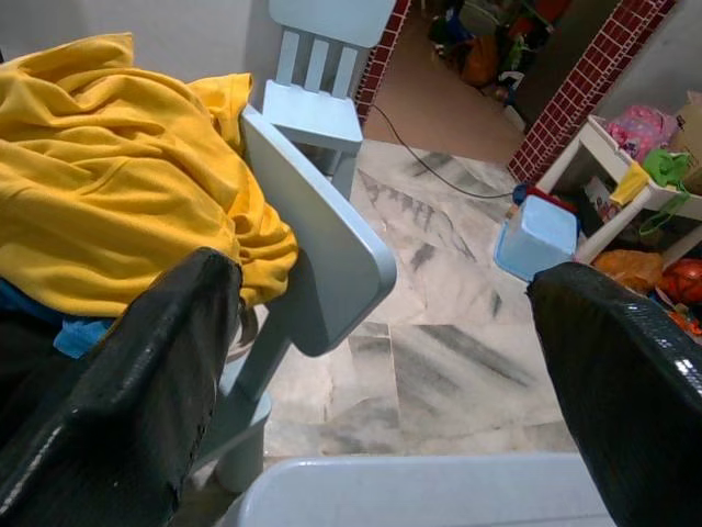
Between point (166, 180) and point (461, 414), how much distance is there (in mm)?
966

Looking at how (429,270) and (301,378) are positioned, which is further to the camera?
(429,270)

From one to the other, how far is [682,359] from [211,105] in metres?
0.540

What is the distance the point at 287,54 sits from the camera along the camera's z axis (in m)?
1.315

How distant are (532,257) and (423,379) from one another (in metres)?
0.612

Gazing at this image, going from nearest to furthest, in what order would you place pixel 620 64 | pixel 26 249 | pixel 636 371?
pixel 636 371 < pixel 26 249 < pixel 620 64

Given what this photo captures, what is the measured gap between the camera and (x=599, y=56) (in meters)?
1.631

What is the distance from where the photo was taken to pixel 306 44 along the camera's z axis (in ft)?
4.342

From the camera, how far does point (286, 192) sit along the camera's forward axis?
50.3cm

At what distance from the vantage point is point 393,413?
3.419 ft

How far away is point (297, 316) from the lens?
533 mm

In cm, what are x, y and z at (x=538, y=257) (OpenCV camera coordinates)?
(61.0, -0.6, 145.6)

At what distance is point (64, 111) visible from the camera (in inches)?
14.00

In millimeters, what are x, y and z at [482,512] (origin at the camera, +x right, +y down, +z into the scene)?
(58, 111, 195)

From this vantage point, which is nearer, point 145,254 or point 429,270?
point 145,254

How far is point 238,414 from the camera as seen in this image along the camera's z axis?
64.9cm

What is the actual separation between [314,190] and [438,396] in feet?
2.625

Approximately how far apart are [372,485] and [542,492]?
0.089 m

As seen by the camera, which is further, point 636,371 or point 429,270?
point 429,270

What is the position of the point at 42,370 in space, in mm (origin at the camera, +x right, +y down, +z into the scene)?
(-207, 75, 299)

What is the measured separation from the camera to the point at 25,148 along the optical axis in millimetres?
326

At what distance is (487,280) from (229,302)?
56.70 inches

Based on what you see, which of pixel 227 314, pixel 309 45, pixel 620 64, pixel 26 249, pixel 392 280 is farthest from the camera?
pixel 620 64
